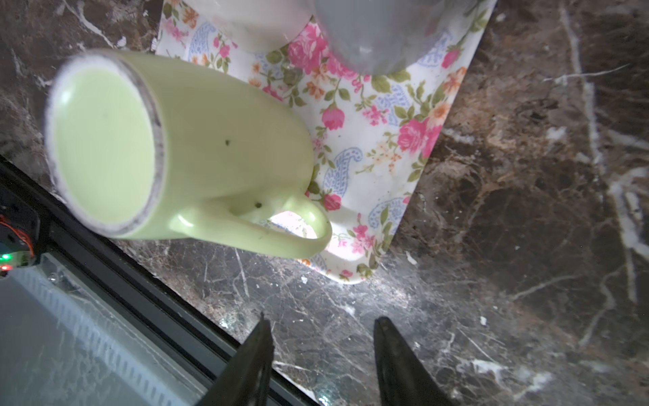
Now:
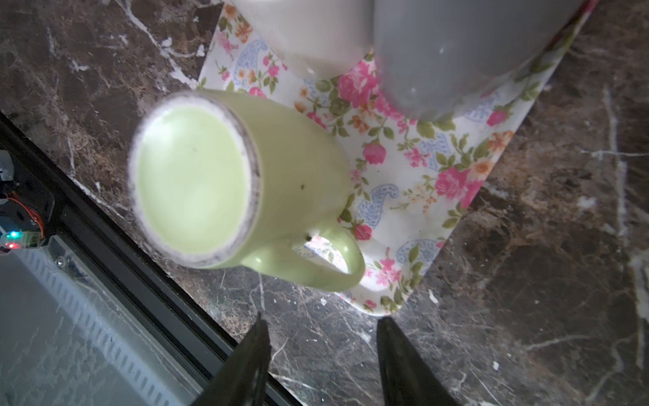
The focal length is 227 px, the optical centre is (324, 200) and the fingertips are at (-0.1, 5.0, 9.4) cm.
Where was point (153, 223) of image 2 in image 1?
[78, 199]
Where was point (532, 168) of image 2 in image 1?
[496, 106]
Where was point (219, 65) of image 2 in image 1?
[171, 55]
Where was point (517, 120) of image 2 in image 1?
[468, 54]
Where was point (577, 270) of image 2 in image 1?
[554, 207]
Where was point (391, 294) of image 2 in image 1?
[367, 260]
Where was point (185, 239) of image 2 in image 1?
[107, 209]
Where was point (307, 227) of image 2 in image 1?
[256, 194]
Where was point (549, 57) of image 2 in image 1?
out of view
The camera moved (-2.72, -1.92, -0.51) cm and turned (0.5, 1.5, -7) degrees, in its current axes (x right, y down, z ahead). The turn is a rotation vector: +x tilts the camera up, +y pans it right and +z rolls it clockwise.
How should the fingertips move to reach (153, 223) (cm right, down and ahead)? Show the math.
Same point in image 1: (78, 199)
Lens distortion: small
With the camera's turn undone = (78, 199) rotated by (-0.5, -1.5, 7) degrees = (67, 170)
Disparity in x = 67 - 153 = -86 px
Pixels from centre = 67 - 324 = -257 px
Depth = (focal length · move right - pixels from centre · move ahead) / disparity = (227 · (-2.72) - (-257) · (-0.51)) / (-86) = (-617.44 - 131.07) / (-86) = -748.51 / (-86) = 8.7 cm
Right of the camera = (x - centre x) · depth / focal length = (153 - 324) · 8.7 / 227 = -6.6 cm
Down from the camera = (y - centre y) · depth / focal length = (223 - 200) · 8.7 / 227 = 0.9 cm
From the fingertips = (right, down, depth) - fingertips = (-6.6, 0.9, 8.7) - (-0.1, 5.0, 9.4) = (-6.5, -4.1, -0.7) cm
Would closing now pinch that exact spot? no
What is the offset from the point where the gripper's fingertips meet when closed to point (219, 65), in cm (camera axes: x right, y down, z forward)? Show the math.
Same point in image 1: (171, 55)
Lens distortion: small
With the camera's turn undone = (171, 55) rotated by (-0.5, -1.5, 7) degrees = (182, 37)
Disparity in x = 182 - 219 = -37 px
Pixels from centre = 182 - 324 = -142 px
Depth = (focal length · move right - pixels from centre · move ahead) / disparity = (227 · (-2.72) - (-142) · (-0.51)) / (-37) = (-617.44 - 72.42) / (-37) = -689.86 / (-37) = 18.6 cm
Right of the camera ≈ -8.6 cm
Down from the camera ≈ -10.4 cm
From the fingertips = (right, down, depth) - fingertips = (-8.6, -10.4, 18.6) - (-0.1, 5.0, 9.4) = (-8.5, -15.4, 9.2) cm
Would closing now pinch that exact spot? no
